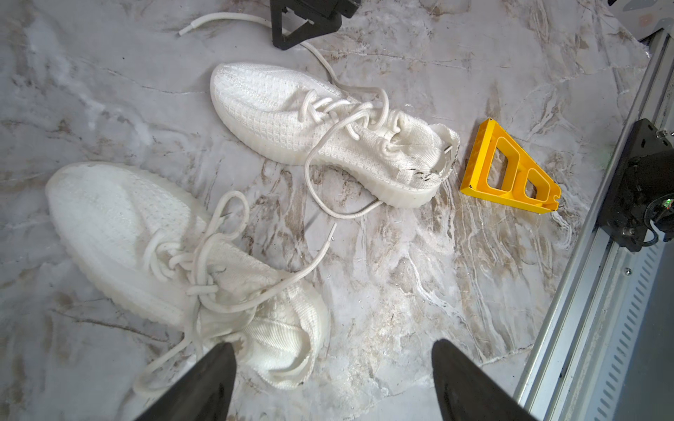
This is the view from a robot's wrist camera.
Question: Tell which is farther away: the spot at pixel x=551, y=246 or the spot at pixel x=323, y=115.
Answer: the spot at pixel x=551, y=246

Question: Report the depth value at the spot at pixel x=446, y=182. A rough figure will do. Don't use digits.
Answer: twenty-nine centimetres

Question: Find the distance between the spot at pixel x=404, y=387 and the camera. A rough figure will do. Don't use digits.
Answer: twenty-three centimetres

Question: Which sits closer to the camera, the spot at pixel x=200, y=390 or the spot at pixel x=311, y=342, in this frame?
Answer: the spot at pixel x=200, y=390

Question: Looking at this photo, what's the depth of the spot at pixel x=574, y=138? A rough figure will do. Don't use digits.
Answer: thirty-six centimetres

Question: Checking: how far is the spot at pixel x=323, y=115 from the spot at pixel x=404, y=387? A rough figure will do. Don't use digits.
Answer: twenty-six centimetres

